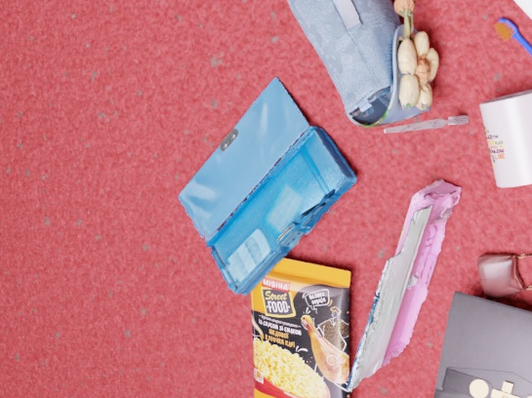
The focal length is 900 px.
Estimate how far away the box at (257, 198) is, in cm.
113.4
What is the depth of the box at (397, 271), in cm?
102.4
